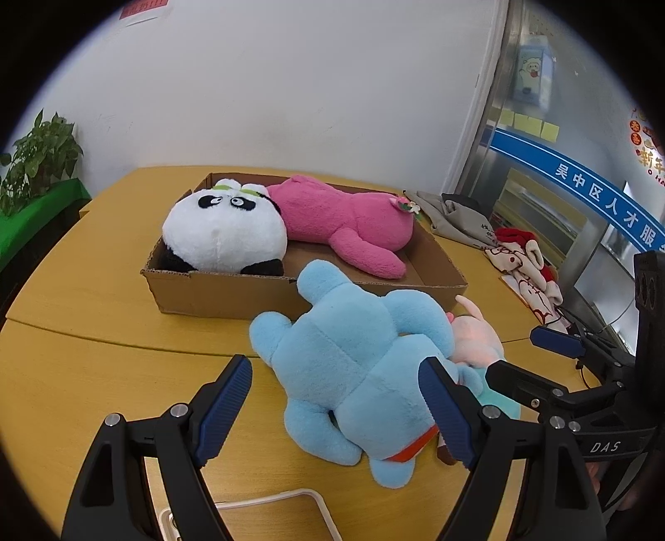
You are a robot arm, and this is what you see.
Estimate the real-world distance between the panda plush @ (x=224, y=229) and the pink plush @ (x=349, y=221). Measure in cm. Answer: 23.0
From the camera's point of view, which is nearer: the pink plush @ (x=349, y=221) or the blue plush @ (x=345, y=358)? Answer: blue plush
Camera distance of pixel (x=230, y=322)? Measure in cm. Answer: 29.5
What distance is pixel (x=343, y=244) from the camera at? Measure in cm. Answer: 41.4
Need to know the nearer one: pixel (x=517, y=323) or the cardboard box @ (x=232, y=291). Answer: cardboard box @ (x=232, y=291)
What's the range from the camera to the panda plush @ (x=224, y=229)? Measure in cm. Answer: 25.0
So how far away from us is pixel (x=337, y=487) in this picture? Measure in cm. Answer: 17.9
